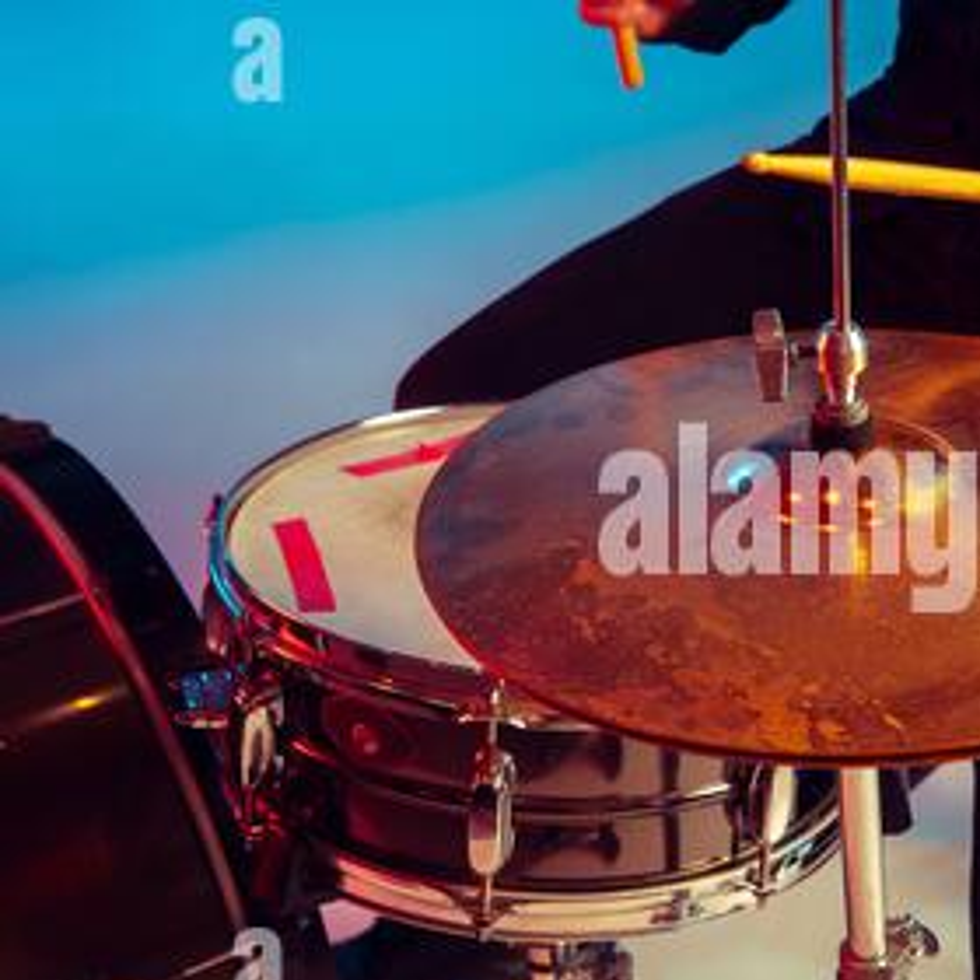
Straight-line distance, the red tape on drumhead near [404, 460] to the drumstick near [943, 183]?
a. 1.4 ft
b. 6.0 ft
c. 2.9 ft
Answer:
a
Which is nearer to the camera, would you say: the snare drum near [460, 736] or the hi-hat cymbal near [852, 649]?
a. the hi-hat cymbal
b. the snare drum
Answer:
a
The drumstick near [943, 183] is how far from the camera?
a. 3.9 ft
b. 7.6 ft
Answer:
a
Hey, which is nearer the camera, the red tape on drumhead near [404, 460] or the chrome stand tube near [873, 929]?
a. the red tape on drumhead
b. the chrome stand tube
Answer:
b
Before the grasp: does the snare drum near [460, 736] fit within a 0.8 ft grip aperture?
a. Yes
b. No
Answer:
b
